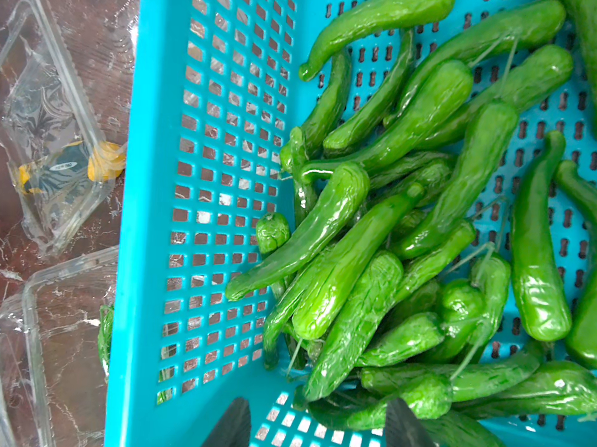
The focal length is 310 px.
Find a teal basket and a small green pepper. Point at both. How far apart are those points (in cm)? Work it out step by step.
Teal basket: at (230, 24), depth ≈ 18.7 cm
Small green pepper: at (538, 285), depth ≈ 16.9 cm
Offset in the image plane ≈ 22.7 cm
Depth offset = 18.7 - 16.9 = 1.8 cm
Distance = √(offset in the image plane² + depth offset²) = √(22.7² + 1.8²) = 22.8 cm
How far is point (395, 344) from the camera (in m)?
0.183
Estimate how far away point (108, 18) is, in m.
0.292
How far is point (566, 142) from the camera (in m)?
0.188
